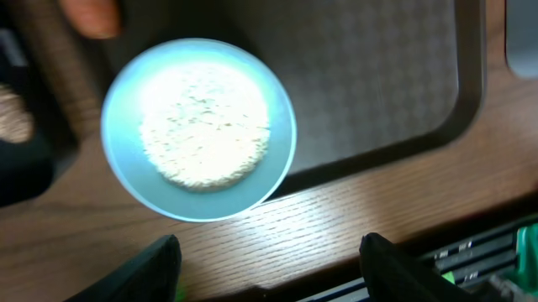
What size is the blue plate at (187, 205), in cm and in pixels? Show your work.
Real size ≈ 11.9 cm
Endpoints: (112, 167), (285, 90)
Apparent size = √((285 - 112)² + (167 - 90)²) = 189 px
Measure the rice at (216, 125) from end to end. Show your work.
Real size ≈ 9.4 cm
Endpoints: (140, 132), (267, 121)
Apparent size = √((267 - 140)² + (132 - 121)²) = 127 px
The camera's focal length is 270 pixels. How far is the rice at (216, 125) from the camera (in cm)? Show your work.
Depth = focal length × real size / apparent size = 270 × 9.4 / 127 = 20.0 cm
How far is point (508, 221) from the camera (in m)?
0.271
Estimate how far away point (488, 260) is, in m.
0.278
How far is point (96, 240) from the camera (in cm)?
23.5
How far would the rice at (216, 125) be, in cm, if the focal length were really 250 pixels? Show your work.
Depth = focal length × real size / apparent size = 250 × 9.4 / 127 = 18.5 cm
